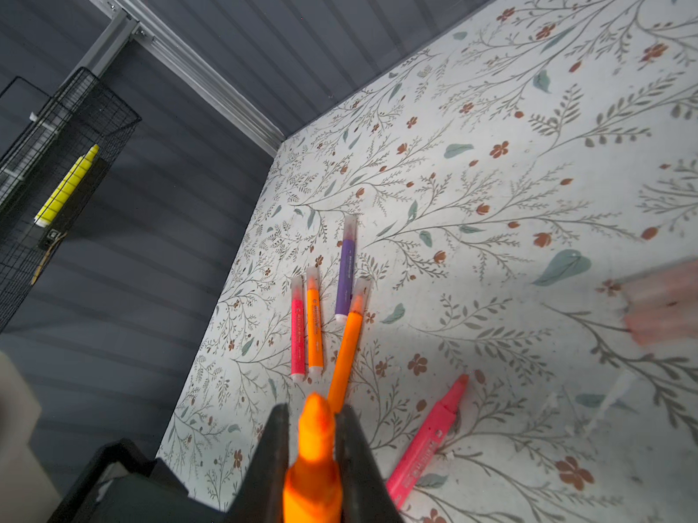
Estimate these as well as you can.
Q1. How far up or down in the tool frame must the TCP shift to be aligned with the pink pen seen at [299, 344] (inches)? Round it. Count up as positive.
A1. -6

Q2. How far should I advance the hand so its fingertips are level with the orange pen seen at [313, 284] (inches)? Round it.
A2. 10

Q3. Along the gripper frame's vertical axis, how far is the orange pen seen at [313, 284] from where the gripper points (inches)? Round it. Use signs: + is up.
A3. -4

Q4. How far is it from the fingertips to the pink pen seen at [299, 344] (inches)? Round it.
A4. 10

